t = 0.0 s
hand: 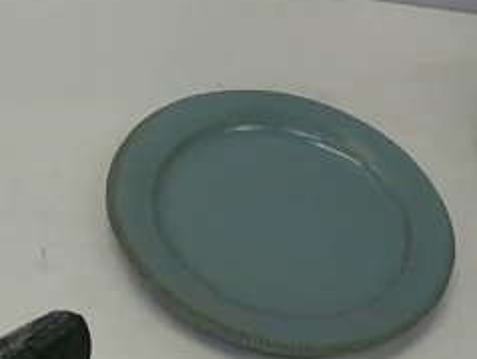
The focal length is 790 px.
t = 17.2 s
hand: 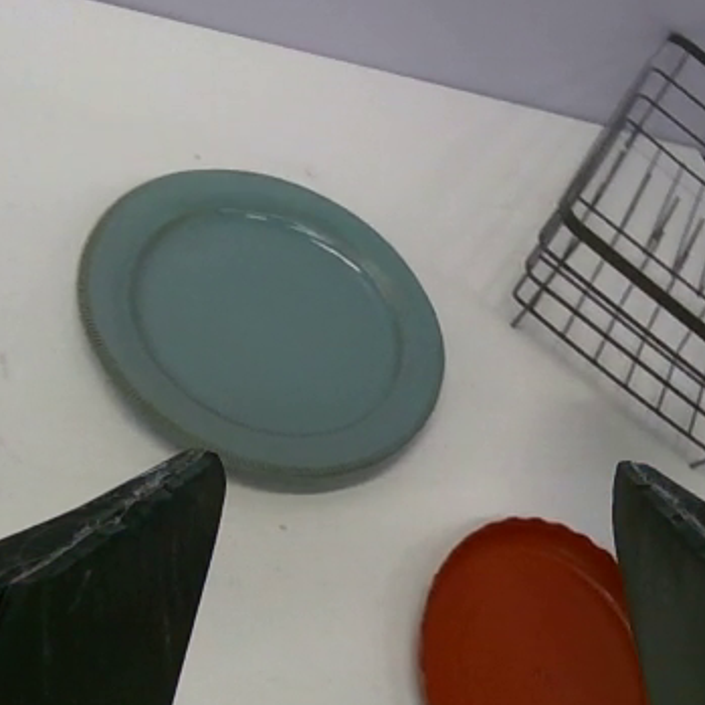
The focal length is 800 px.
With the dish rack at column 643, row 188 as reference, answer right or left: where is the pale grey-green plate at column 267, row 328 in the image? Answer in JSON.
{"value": "left"}
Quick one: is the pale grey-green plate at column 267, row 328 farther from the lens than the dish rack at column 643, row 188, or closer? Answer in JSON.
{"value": "closer"}
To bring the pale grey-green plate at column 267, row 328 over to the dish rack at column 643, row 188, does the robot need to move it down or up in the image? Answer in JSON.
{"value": "up"}
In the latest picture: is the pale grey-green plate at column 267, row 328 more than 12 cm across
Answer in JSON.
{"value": true}
